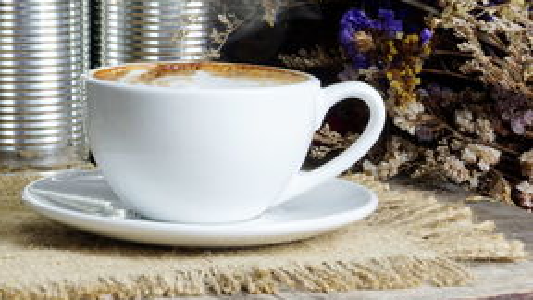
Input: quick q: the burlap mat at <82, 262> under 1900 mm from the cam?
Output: Yes.
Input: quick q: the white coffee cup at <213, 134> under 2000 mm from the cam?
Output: Yes.
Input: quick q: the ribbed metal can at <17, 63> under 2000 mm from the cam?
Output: Yes.
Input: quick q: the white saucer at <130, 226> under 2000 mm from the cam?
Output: Yes.
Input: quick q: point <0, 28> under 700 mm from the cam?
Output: No.
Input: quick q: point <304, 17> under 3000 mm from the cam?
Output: Yes.
